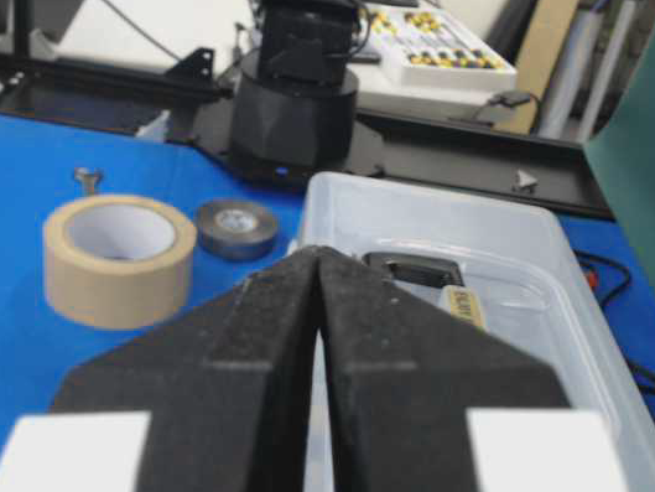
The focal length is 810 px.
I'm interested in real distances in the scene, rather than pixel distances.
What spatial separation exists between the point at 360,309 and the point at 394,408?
0.105 feet

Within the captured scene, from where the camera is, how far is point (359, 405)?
3.34 inches

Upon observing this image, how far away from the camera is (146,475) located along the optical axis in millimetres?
77

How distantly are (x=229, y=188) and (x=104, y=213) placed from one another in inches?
7.04

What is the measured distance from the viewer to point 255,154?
78.7 cm

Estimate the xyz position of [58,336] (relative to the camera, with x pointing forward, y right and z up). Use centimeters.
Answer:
(55.3, -18.4, -6.2)

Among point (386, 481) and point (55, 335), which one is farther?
point (55, 335)

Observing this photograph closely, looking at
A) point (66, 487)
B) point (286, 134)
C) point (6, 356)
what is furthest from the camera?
point (286, 134)

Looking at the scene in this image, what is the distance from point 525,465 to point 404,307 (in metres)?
0.04

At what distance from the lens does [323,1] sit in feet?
2.29

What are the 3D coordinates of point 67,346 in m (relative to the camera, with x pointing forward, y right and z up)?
(0.546, -0.176, -0.068)

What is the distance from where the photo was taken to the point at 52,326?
1.839 feet

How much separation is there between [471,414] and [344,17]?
669 mm

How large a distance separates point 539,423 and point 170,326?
0.162ft

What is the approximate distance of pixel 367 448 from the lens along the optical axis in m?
0.08

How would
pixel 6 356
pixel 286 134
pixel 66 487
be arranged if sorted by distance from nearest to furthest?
1. pixel 66 487
2. pixel 6 356
3. pixel 286 134

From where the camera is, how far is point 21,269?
23.97 inches

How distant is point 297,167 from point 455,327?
68.5cm

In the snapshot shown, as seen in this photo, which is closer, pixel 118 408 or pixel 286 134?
pixel 118 408

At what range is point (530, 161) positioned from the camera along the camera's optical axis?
963 mm

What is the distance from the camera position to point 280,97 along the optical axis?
745 mm

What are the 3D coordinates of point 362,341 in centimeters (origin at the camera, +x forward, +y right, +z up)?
(9.9, 0.4, -1.2)

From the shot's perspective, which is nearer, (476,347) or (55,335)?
(476,347)
